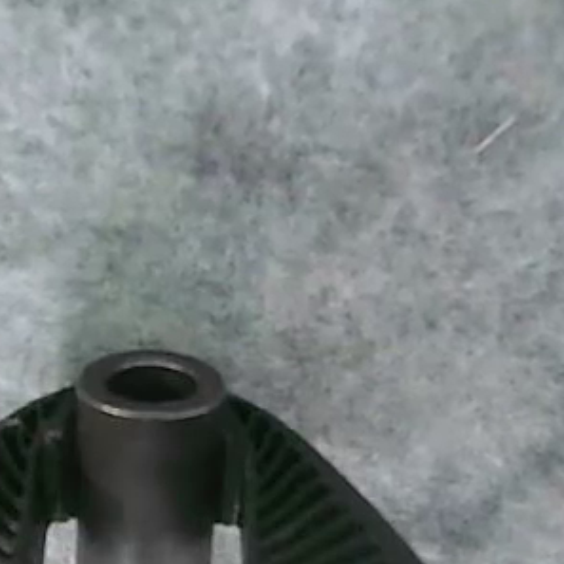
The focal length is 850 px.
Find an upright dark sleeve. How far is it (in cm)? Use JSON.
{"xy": [149, 526], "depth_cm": 10.7}
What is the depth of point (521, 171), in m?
0.109
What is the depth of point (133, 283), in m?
0.117
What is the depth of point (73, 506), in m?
0.114
